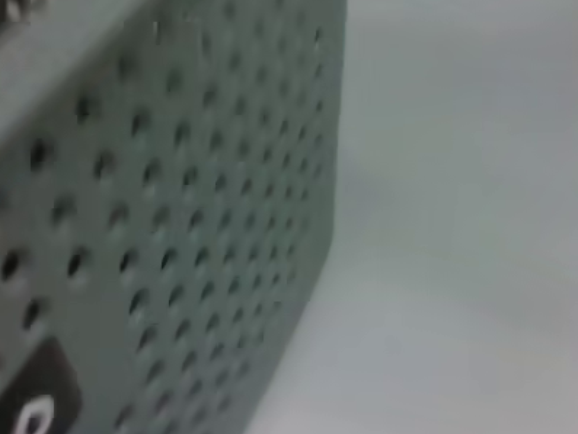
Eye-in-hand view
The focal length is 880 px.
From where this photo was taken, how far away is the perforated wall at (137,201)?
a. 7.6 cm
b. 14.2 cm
b
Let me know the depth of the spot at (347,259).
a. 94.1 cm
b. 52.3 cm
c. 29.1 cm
c
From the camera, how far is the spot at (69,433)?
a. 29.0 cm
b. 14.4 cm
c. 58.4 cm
b
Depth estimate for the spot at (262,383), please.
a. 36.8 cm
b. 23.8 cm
b
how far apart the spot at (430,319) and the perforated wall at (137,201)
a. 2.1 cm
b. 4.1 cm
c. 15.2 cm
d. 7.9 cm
c
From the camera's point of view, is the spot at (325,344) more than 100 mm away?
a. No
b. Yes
b
